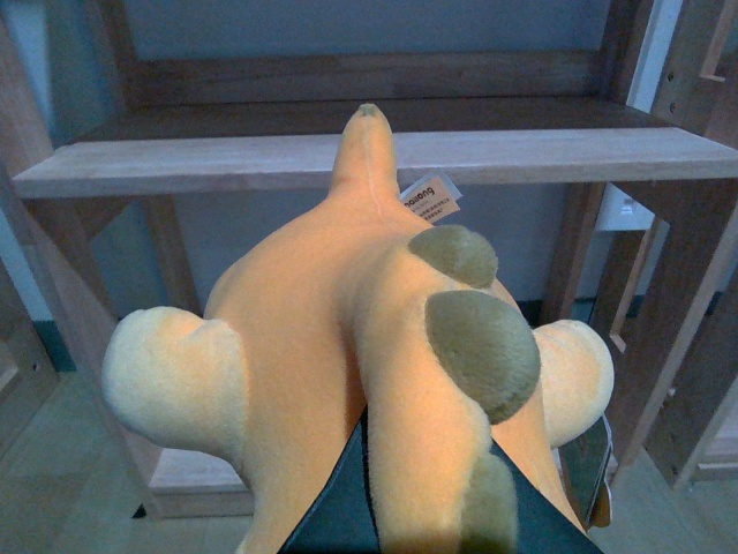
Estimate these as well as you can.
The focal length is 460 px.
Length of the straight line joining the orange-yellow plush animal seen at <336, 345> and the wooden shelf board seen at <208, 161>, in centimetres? Approximately 35.6 centimetres.
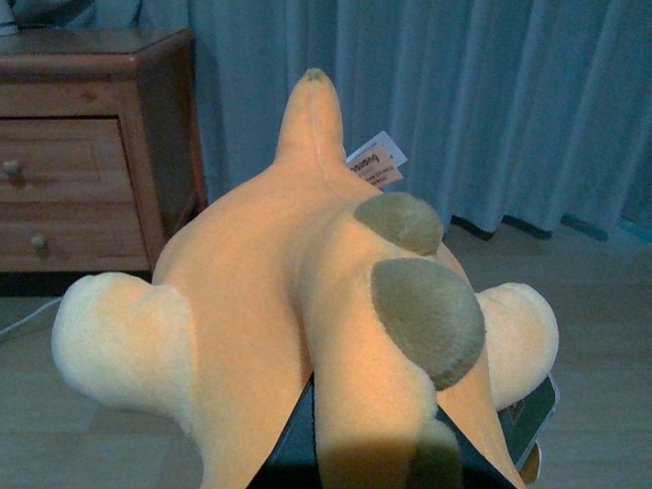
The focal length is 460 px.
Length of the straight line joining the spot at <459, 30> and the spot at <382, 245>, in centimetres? Approximately 109.2 centimetres.
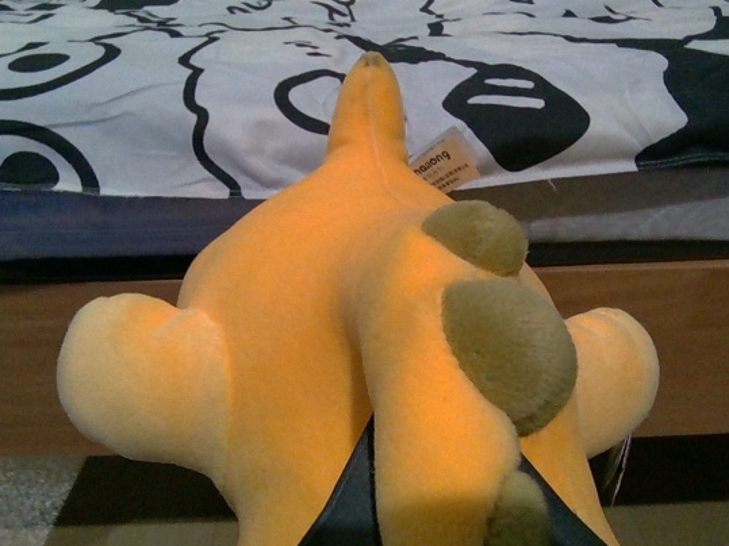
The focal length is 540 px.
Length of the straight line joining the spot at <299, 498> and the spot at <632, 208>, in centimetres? Approximately 27.5 centimetres.
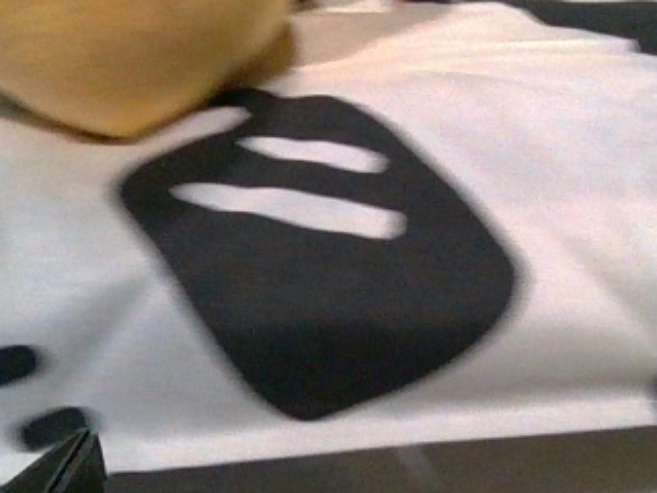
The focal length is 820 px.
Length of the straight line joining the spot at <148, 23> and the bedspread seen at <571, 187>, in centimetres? Approximately 10.4 centimetres.
